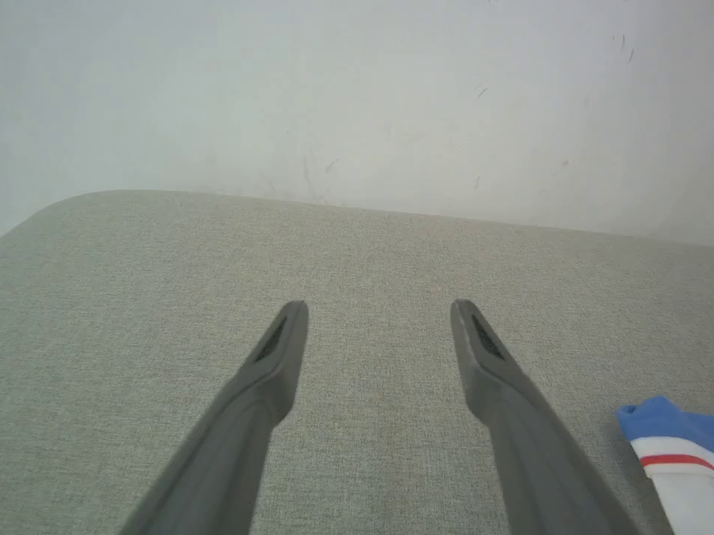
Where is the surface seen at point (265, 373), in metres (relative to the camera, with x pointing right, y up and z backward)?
(-0.019, -0.022, -0.080)

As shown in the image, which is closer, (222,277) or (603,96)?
(222,277)

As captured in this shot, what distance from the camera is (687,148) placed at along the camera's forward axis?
0.492 metres

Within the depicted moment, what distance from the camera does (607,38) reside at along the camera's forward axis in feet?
1.359

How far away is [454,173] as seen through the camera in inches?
21.94

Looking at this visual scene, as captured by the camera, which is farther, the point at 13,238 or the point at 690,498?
the point at 13,238

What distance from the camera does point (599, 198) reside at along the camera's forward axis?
0.560m

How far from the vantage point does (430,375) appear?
248 millimetres

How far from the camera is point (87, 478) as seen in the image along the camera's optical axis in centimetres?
20.1

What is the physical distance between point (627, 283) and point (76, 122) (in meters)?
0.758

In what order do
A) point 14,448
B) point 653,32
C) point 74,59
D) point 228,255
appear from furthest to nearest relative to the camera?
point 74,59 → point 653,32 → point 228,255 → point 14,448

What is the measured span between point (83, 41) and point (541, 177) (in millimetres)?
664

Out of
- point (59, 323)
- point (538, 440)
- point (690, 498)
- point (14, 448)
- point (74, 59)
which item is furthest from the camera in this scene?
point (74, 59)

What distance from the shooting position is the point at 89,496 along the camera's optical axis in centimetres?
19.4

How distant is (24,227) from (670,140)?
82.5 cm

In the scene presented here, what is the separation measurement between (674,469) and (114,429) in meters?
0.309

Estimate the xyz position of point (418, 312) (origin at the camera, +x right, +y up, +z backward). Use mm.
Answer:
(49, -37, -296)

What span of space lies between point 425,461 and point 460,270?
7.33 inches

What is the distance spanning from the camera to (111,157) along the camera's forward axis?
599mm

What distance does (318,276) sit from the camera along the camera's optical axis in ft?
1.076

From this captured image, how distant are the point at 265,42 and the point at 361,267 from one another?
333 millimetres

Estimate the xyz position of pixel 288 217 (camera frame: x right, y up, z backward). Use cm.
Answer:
(-7.7, 5.7, -42.7)

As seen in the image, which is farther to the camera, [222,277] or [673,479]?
[222,277]
